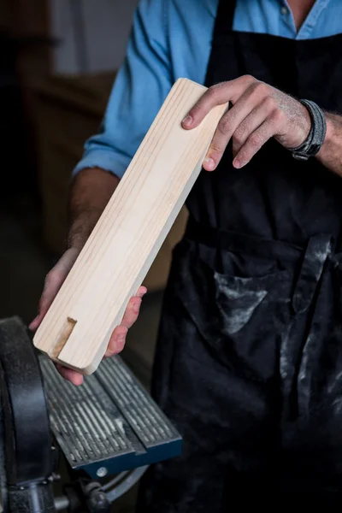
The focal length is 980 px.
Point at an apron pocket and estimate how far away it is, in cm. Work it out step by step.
Position in the image: (235, 314)
Opposite edges: (180, 272), (277, 345)
Span in pixels = √((277 - 180)² + (345 - 272)²) = 121 px
Real span ≈ 16.4 cm
Depth = focal length × real span / span in pixels = 980 × 16.4 / 121 = 132.8 cm
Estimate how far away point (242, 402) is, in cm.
134.9
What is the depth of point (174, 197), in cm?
106.1
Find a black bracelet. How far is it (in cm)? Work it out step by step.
Position in the image: (313, 133)
Opposite edges: (305, 160), (317, 105)
Span in pixels = √((317 - 305)² + (160 - 105)²) = 56 px
Real span ≈ 6.4 cm
Depth = focal length × real span / span in pixels = 980 × 6.4 / 56 = 112.0 cm
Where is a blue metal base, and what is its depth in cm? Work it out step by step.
Position in the image: (108, 421)
Opposite edges: (44, 383), (174, 456)
Span in pixels = √((174 - 44)² + (456 - 383)²) = 149 px
Real span ≈ 18.4 cm
Depth = focal length × real span / span in pixels = 980 × 18.4 / 149 = 121.0 cm
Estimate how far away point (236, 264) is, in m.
1.318
